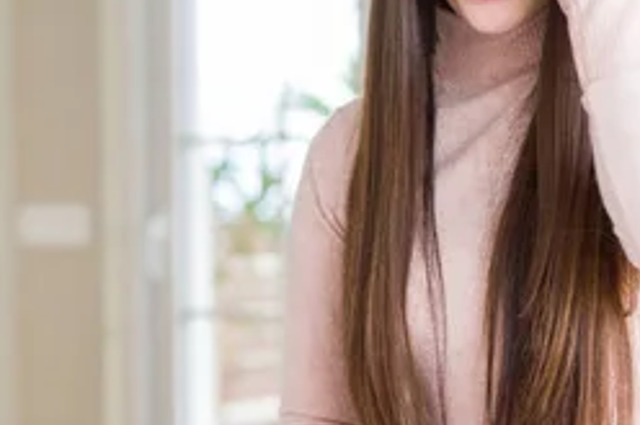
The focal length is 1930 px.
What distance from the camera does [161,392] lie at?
450 cm

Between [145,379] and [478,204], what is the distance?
9.64 ft

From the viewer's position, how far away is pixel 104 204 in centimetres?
452

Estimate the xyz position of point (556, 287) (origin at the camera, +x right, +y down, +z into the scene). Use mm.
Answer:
(186, 59, 1535)

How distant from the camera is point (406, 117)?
1.67 meters

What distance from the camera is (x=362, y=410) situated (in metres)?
1.63

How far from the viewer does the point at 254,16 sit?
4321mm

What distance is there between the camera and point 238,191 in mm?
4363

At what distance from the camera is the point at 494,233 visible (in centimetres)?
163

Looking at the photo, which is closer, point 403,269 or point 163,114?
point 403,269

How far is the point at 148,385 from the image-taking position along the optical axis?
14.8ft

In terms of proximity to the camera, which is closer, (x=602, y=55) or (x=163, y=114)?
(x=602, y=55)

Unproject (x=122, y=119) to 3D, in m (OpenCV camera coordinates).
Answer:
(-0.46, -0.22, 4.51)

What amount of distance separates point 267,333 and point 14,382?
0.79m

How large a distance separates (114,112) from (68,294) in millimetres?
464

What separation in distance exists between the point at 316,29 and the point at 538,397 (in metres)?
2.71

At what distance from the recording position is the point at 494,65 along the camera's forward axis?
1715 mm

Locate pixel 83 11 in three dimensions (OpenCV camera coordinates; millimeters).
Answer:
(-562, -479, 4573)

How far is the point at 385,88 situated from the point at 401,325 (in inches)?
8.5

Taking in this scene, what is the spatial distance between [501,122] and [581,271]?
0.18m
